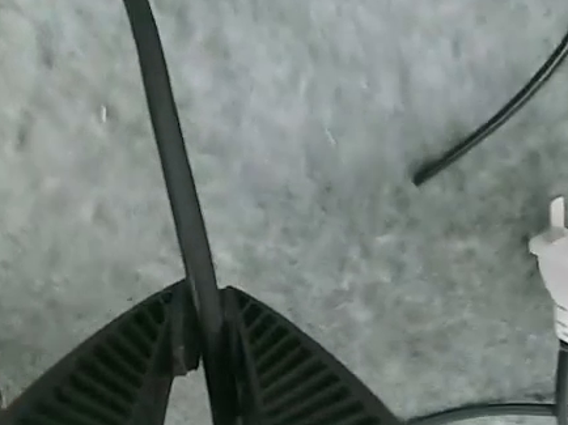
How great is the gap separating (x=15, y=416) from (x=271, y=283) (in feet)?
0.414

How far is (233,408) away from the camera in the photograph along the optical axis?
0.118m

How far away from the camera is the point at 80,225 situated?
19.1 centimetres

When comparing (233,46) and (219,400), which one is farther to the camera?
(233,46)

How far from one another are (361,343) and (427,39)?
0.357 feet

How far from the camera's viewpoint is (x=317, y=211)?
7.69 inches

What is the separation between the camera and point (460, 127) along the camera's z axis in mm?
187

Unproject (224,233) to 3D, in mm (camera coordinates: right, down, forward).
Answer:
(-20, 7, 196)

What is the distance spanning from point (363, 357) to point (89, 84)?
0.136 metres

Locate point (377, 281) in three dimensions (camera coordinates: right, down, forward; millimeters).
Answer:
(33, 24, 209)

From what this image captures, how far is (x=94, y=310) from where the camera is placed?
8.04 inches

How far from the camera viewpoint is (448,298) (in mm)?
214

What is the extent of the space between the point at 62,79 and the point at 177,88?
3.4cm

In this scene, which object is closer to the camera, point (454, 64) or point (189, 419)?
point (454, 64)

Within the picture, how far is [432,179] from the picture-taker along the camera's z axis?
0.194 metres

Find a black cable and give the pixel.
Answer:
[160,117]

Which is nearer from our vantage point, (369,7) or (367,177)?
(369,7)

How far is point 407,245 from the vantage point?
0.203 m
